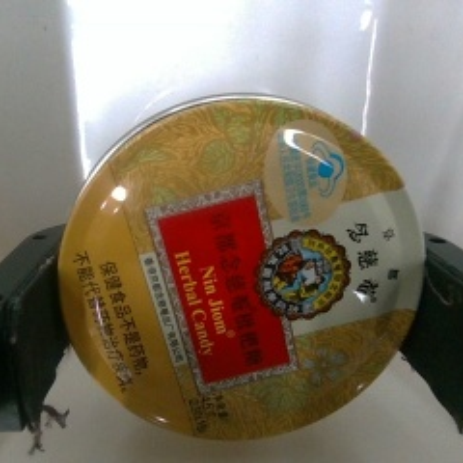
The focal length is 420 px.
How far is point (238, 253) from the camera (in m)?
0.076
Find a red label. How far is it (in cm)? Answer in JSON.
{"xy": [213, 236], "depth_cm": 7.5}
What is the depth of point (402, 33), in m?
0.108
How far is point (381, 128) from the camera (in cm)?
11.8
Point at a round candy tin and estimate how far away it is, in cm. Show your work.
Location: (242, 259)
Opposite edges: (60, 268), (421, 268)
Size in pixels = 421 − 60 = 361 px
True size ≈ 6.8 cm
Distance = focal length × true size / size in pixels = 420 × 6.8 / 361 = 7.9 cm
